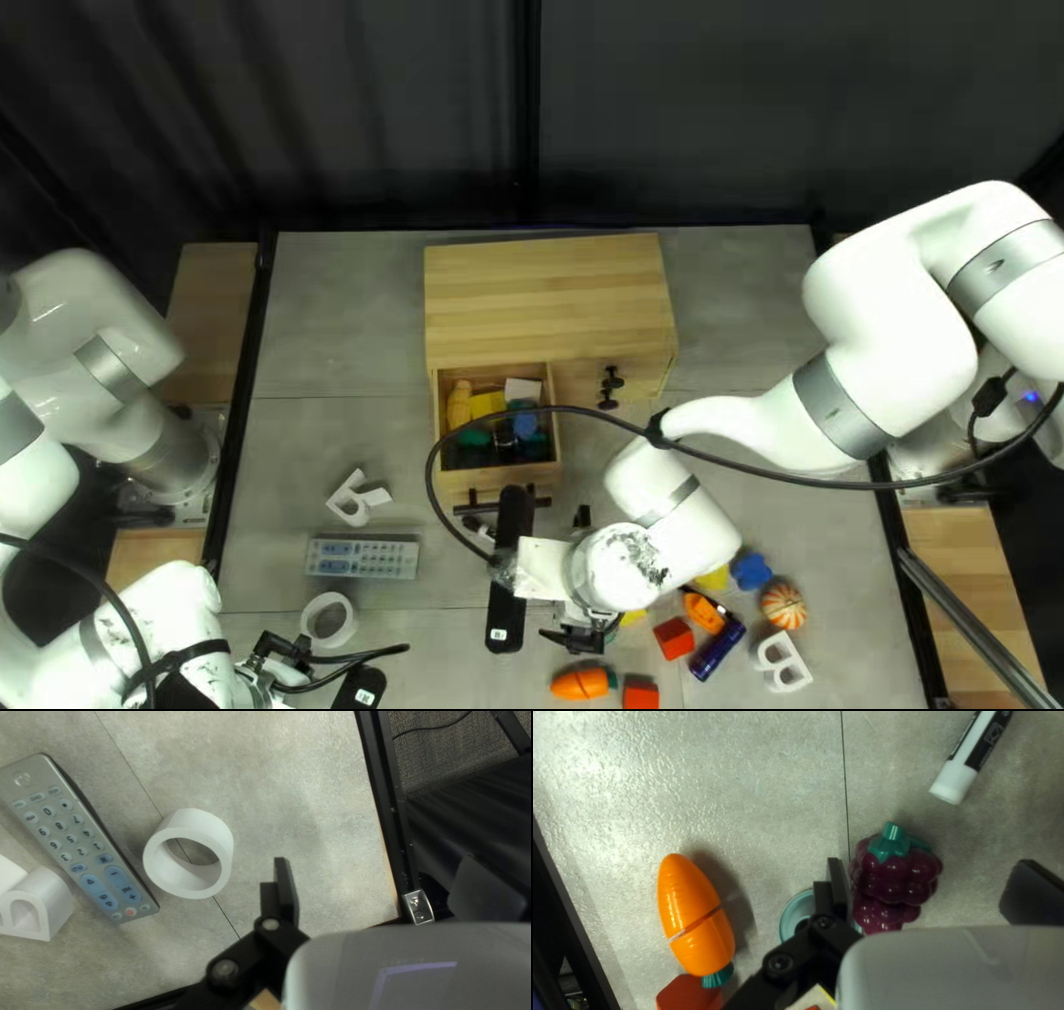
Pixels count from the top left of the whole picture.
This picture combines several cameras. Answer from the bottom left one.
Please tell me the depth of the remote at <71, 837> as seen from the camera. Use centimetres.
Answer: 22.6
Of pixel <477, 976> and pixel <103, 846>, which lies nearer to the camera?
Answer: pixel <477, 976>
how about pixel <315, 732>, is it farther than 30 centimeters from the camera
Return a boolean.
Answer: false
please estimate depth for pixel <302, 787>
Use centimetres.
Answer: 23.8
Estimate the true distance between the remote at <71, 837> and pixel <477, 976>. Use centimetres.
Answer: 25.4
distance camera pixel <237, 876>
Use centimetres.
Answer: 27.8
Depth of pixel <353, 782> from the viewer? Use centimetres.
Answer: 23.8
